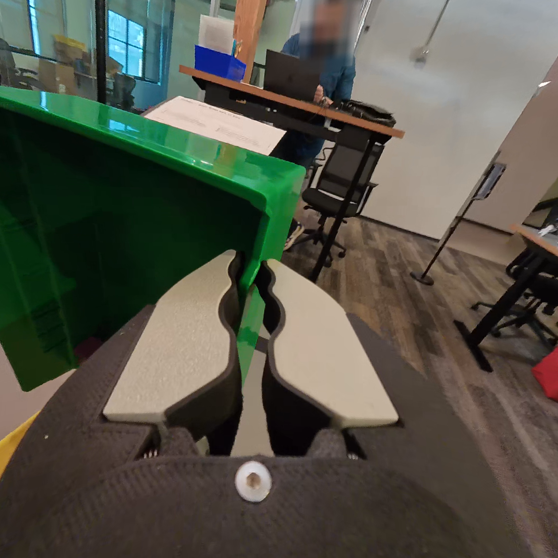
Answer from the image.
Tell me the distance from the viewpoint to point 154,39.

Maybe 481.7 cm.

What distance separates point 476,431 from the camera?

163.6 cm.

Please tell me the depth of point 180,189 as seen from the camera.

Close to 20.1 cm.

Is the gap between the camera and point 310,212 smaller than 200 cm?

no

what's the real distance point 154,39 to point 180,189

Around 646.3 cm.

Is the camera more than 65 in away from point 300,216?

yes

